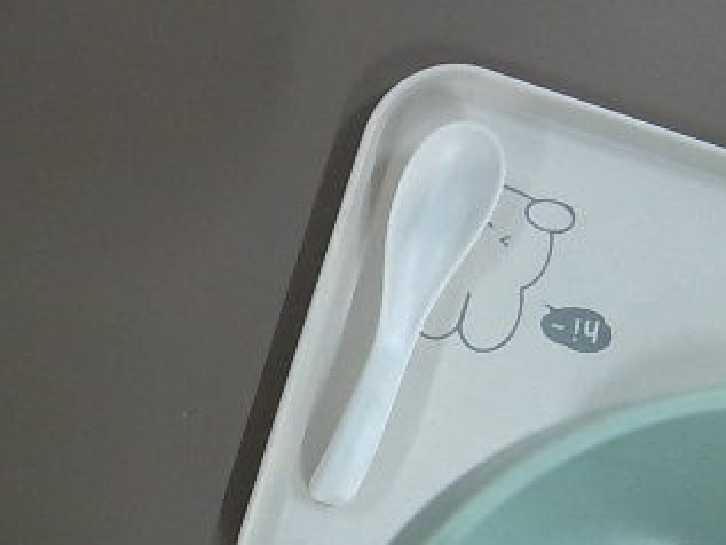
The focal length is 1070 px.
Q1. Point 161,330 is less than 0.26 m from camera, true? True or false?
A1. false

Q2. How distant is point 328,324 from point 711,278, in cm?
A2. roughly 15.0 cm

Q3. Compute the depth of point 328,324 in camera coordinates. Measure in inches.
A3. Depth: 15.5 in.

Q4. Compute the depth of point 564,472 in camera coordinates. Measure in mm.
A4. The camera is 195 mm from point 564,472.

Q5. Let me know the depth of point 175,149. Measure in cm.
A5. 37.8 cm or so.

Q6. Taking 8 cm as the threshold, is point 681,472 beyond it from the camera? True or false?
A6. true

